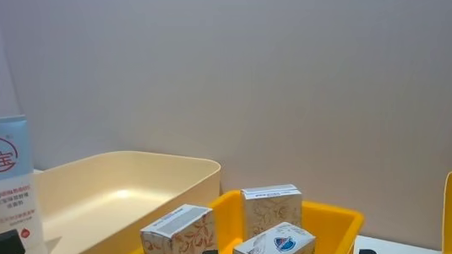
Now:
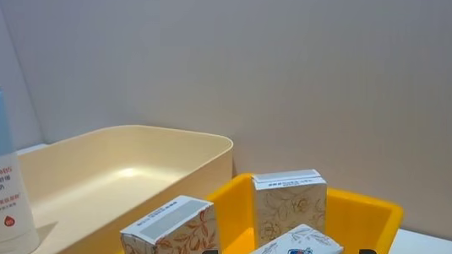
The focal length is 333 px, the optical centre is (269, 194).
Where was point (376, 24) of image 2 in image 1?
[337, 70]
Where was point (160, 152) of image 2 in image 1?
[153, 175]
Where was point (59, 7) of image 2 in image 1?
[63, 47]
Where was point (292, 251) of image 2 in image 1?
[277, 239]
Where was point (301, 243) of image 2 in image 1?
[284, 233]
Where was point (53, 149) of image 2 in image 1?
[57, 172]
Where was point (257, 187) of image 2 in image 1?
[246, 197]
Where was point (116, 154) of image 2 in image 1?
[111, 177]
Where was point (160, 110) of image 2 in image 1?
[154, 137]
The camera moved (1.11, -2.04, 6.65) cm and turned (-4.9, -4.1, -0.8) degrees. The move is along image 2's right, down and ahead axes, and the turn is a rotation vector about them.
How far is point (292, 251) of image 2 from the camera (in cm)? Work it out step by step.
Same point in image 1: (277, 239)
Lens distortion: small
With the camera's turn undone = (277, 239) rotated by (4.9, 4.1, 0.8) degrees = (300, 211)
Parallax in y = 211 - 251 = -40 px
Pixels from centre = 211 - 194 = 17 px
Depth = (focal length * move down - pixels from centre * move ahead) / parallax = (333 * (-2.04) - 17 * 6.65) / (-40) = (-679.32 - 113.05) / (-40) = -792.37 / (-40) = 19.8 cm
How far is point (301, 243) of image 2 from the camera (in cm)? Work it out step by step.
Same point in image 1: (284, 233)
Lens distortion: small
With the camera's turn undone = (284, 233) rotated by (4.9, 4.1, 0.8) degrees = (307, 205)
Parallax in y = 205 - 243 = -38 px
Pixels from centre = 205 - 194 = 11 px
Depth = (focal length * move down - pixels from centre * move ahead) / parallax = (333 * (-2.04) - 11 * 6.65) / (-38) = (-679.32 - 73.15) / (-38) = -752.47 / (-38) = 19.8 cm
